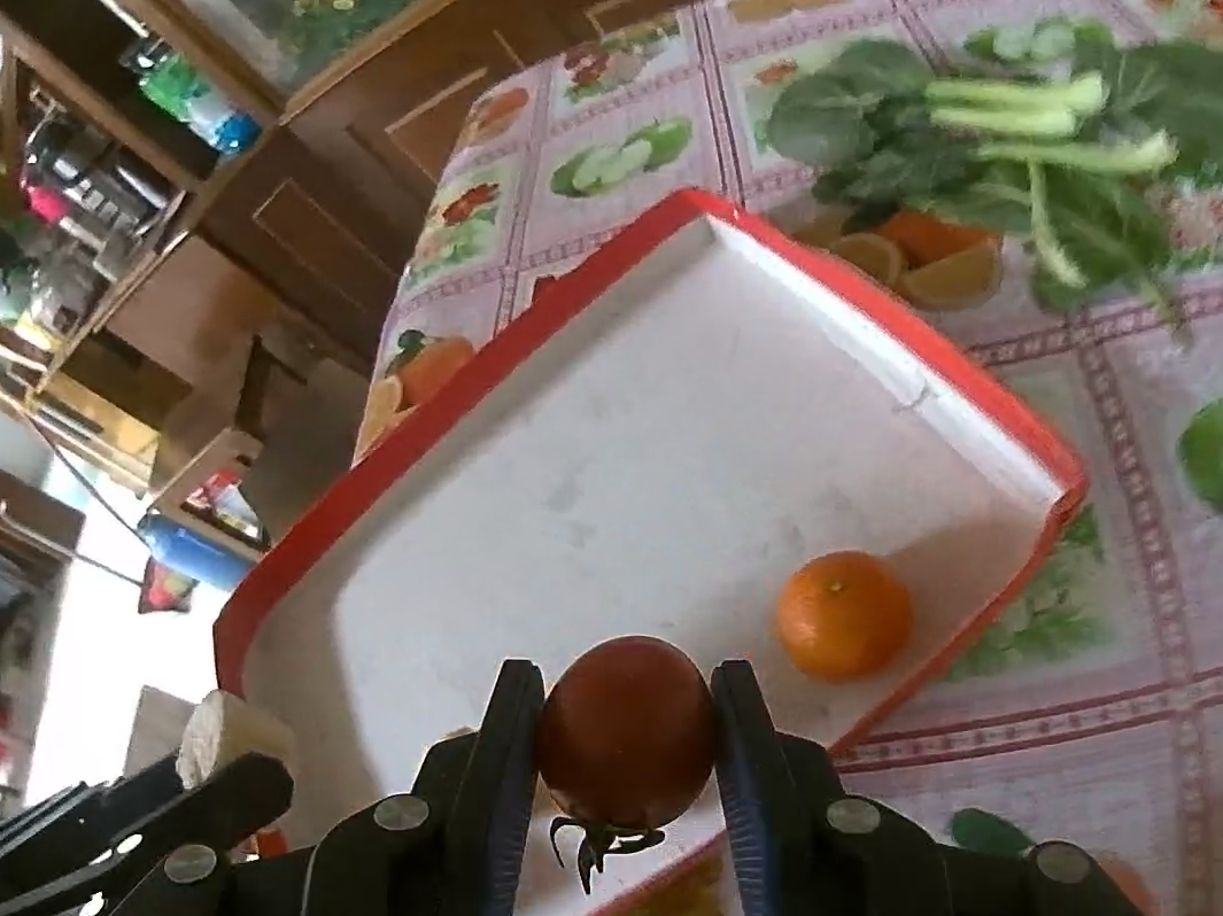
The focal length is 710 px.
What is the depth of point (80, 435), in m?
1.564
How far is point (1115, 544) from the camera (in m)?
0.166
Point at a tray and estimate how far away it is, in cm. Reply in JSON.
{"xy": [710, 410], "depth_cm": 24.9}
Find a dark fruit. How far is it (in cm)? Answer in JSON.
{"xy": [626, 740], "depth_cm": 10.2}
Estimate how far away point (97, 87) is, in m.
0.865
